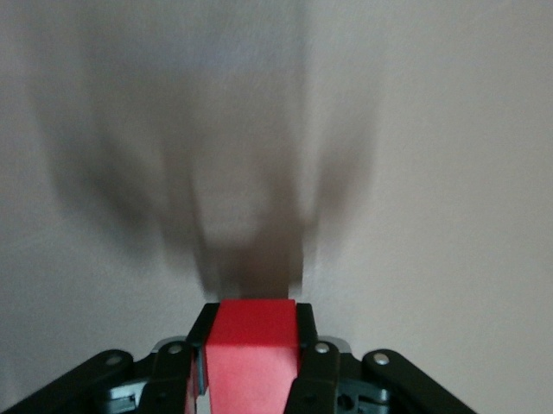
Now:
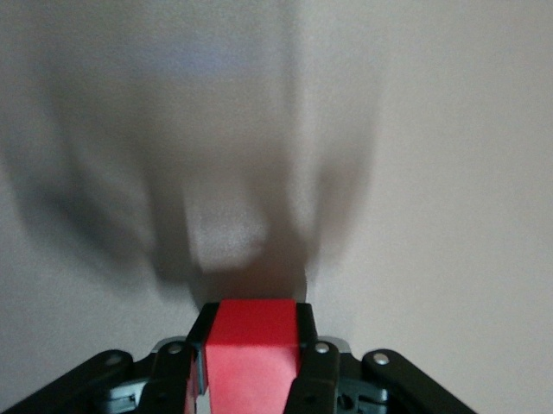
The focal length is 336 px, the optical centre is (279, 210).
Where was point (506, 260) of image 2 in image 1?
[516, 286]
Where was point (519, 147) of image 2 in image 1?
[524, 185]
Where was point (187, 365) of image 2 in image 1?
on the gripper
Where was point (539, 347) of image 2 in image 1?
out of view
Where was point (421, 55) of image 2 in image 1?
[432, 108]
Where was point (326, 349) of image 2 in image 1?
on the gripper
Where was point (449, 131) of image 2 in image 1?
[458, 171]
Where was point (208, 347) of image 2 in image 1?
on the gripper
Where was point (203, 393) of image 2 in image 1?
on the gripper
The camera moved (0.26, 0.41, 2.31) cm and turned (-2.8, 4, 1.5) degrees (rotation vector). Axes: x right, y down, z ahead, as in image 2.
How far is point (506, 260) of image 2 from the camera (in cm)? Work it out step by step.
Match in image 1: (516, 286)
Lens distortion: small
With the camera's turn undone = (516, 286) rotated by (2.8, -4, -1.5) degrees = (482, 260)
Disparity in x = 482 - 506 = -24 px
Pixels from centre = 482 - 279 = 203 px
Depth = (focal length × move right - pixels from centre × move ahead) / disparity = (336 × 0.26 - 203 × 2.31) / (-24) = (87.36 - 468.93) / (-24) = -381.57 / (-24) = 15.9 cm
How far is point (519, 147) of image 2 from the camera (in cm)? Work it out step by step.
Match in image 1: (524, 185)
Lens distortion: small
With the camera's turn undone = (524, 185) rotated by (2.8, -4, -1.5) degrees = (490, 164)
Disparity in x = 490 - 519 = -29 px
Pixels from centre = 490 - 279 = 211 px
Depth = (focal length × move right - pixels from centre × move ahead) / disparity = (336 × 0.26 - 211 × 2.31) / (-29) = (87.36 - 487.41) / (-29) = -400.05 / (-29) = 13.8 cm
